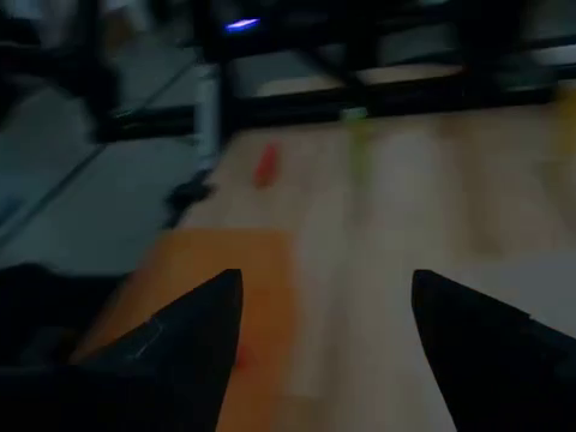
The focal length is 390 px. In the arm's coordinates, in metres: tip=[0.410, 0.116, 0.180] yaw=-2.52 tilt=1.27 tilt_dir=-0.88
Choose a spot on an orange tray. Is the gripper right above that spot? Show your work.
Orange tray: at (265, 300)
Where the gripper would land: below the picture
Gap right in the picture ≈ -0.073 m
Gap up in the picture ≈ 0.146 m
Picture right, in the arm's axes = (cos(yaw), sin(yaw)) = (cos(-2.52), sin(-2.52)) = (-0.813, -0.582)
Picture up, in the arm's axes = (-sin(yaw), cos(yaw)) = (0.582, -0.813)
Move = gap right × picture right + gap up × picture up = -0.073 × (-0.813, -0.582) + 0.146 × (0.582, -0.813) = (0.144, -0.076) m
Goal = tip + move = (0.410, 0.116) + (0.144, -0.076) = (0.554, 0.040) m
Distance to move = √(0.144² + (-0.076)²) = 0.163 m
Lined up (within 0.02 m)? 0.163 ≥ 0.02, so no
